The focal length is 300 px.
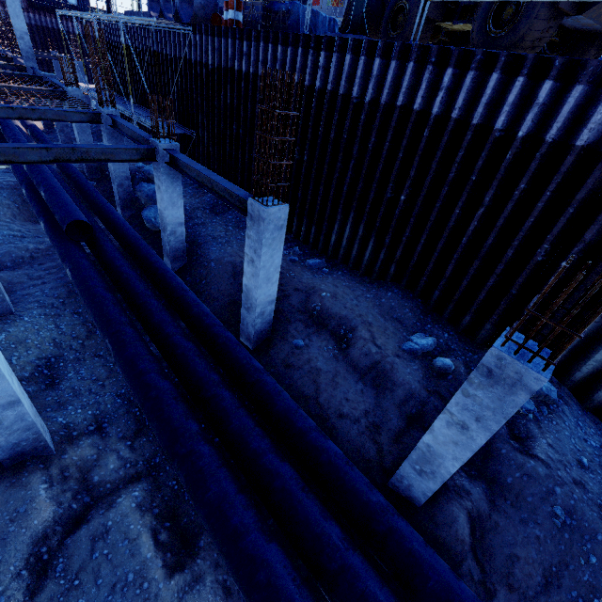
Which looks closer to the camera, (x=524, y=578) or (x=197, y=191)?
(x=524, y=578)

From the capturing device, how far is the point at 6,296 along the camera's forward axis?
26.6 feet

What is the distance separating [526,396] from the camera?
3.45m

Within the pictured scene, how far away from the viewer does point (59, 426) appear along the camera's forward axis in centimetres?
621

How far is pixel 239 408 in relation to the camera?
216 inches

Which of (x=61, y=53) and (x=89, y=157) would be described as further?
(x=61, y=53)

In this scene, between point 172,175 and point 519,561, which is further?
point 172,175

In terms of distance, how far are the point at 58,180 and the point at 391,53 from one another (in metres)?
13.2

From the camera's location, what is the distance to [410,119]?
25.0ft

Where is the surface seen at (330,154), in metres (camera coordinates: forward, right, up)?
(9.72, 0.96, 4.72)

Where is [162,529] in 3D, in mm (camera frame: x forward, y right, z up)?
(5293, -2440, -4011)

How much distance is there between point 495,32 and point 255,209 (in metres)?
7.78

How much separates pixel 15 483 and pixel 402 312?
8.80 m

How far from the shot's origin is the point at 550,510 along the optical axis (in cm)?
511

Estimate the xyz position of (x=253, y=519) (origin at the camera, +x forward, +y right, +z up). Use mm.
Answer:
(4188, -661, -3042)

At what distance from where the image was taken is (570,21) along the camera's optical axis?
24.1 feet

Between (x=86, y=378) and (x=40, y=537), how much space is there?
3.77m

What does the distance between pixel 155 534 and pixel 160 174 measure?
8.87 metres

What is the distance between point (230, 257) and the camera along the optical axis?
10812 millimetres

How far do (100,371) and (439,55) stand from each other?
11241 millimetres

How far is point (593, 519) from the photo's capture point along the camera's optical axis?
498cm

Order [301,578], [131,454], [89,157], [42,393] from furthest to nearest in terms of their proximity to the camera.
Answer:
[89,157], [42,393], [131,454], [301,578]

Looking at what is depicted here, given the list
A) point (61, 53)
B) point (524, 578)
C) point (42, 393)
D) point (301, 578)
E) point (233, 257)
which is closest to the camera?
point (301, 578)
